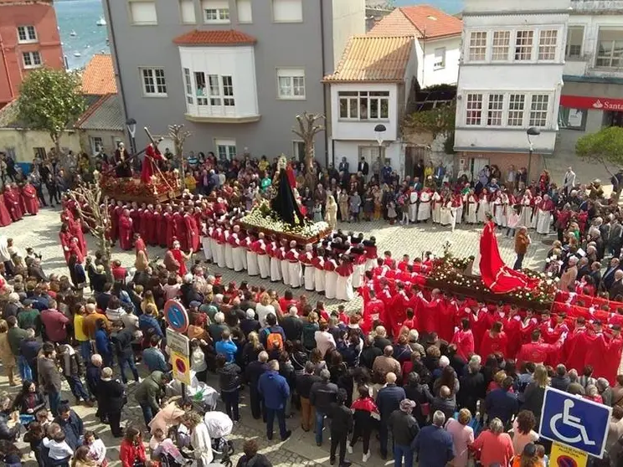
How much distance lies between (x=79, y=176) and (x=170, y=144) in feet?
18.8

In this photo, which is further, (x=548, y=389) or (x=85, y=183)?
(x=85, y=183)

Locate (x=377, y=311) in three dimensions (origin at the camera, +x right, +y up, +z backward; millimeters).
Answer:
(1545, -1841, -13890)

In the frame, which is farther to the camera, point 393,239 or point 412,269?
point 393,239

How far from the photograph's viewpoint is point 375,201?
22159mm

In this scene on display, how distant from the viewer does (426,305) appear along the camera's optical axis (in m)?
13.3

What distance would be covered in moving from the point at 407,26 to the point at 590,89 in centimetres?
980

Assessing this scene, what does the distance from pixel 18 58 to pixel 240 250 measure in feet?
87.5

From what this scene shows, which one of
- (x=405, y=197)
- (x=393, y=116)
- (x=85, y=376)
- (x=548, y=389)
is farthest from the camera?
(x=393, y=116)

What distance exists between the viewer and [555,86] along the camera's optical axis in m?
23.1

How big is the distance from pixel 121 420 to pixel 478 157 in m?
19.0

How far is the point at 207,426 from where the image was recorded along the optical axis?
9.24m

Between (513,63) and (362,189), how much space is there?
25.8ft

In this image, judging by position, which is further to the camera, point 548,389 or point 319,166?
point 319,166

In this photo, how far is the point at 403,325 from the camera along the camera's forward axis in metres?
12.8

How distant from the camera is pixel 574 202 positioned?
1959cm

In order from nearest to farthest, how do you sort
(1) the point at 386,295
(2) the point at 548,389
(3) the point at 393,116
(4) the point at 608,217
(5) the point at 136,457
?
(2) the point at 548,389 → (5) the point at 136,457 → (1) the point at 386,295 → (4) the point at 608,217 → (3) the point at 393,116

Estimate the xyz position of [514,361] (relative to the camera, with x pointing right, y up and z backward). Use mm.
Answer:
(3552, -2249, -10324)

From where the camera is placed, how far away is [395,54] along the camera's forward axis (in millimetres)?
25730

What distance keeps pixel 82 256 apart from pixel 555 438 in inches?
626

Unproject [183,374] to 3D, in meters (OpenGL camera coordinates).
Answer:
(-2.06, -2.27, -9.54)

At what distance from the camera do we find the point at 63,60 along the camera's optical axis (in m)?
39.0

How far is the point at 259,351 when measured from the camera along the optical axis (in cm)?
1083
